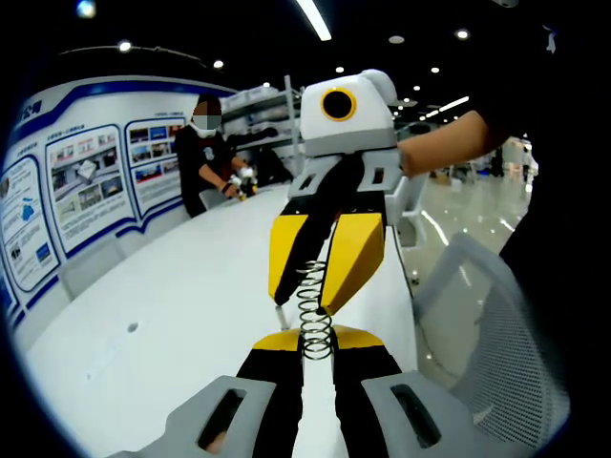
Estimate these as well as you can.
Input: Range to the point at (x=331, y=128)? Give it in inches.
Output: Roughly 5.6 in.
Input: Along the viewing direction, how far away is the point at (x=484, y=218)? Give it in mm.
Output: I'd say 2254 mm.
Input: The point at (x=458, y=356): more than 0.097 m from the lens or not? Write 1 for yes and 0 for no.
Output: 1
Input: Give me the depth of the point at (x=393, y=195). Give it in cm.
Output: Roughly 10.6 cm.
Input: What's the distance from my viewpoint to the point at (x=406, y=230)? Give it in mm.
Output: Depth: 1201 mm.
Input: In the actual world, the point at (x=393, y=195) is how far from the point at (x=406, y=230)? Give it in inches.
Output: roughly 48.5 in
